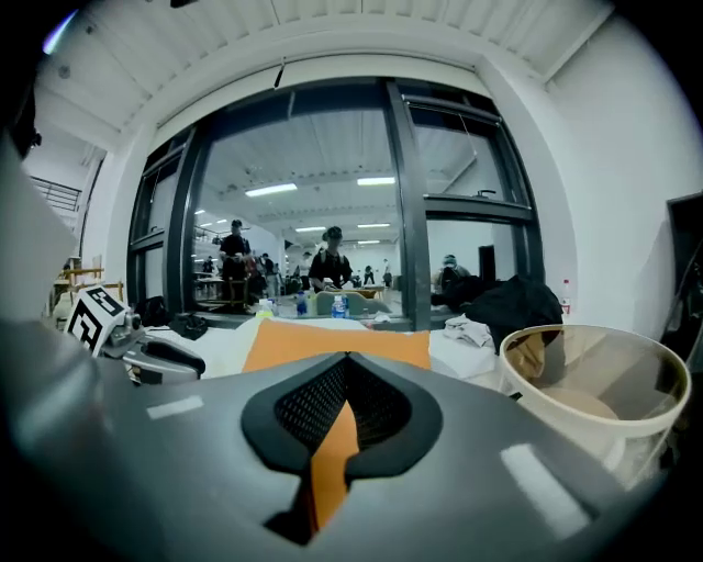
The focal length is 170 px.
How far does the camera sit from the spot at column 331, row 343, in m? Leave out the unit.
0.31
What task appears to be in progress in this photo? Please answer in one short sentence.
The gripper appears to be positioned to handle items on a table, though the exact task is not clear.
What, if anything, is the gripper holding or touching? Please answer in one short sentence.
No object is clearly held, although something orange is visible through the gap between the fingers.
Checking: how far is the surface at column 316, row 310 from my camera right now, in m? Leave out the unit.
1.20
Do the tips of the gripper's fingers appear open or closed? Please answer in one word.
Closed
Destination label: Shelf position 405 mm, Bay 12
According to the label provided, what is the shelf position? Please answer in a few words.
405 mm
